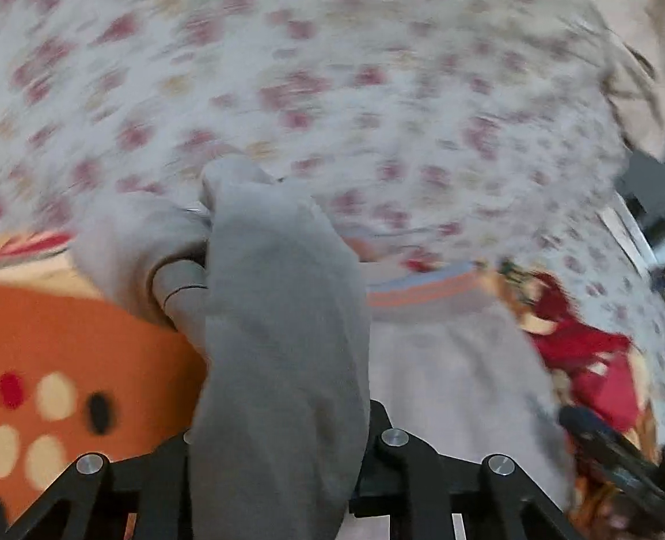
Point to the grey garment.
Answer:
[279,341]

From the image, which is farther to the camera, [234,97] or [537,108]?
[537,108]

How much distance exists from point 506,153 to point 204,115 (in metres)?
0.391

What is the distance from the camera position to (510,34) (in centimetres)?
35.8

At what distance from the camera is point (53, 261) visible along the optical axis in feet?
0.851

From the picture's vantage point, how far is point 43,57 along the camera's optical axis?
0.673 ft

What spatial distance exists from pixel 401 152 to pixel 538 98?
0.278 m

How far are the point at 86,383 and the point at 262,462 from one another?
0.225 m

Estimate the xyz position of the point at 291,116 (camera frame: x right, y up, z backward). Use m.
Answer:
(-0.037, 0.148, -0.319)

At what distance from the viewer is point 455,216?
1.390 feet

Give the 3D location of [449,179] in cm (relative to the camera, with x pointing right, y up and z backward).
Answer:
(14.4, 11.0, -40.8)

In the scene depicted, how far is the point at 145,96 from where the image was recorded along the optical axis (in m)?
0.261

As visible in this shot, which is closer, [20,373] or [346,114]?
[20,373]

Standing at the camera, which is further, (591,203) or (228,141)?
(591,203)

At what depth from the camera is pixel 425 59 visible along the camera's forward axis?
0.356 meters

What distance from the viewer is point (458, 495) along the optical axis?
2.49 inches

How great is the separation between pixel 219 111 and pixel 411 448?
0.310 m

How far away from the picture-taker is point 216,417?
0.066m
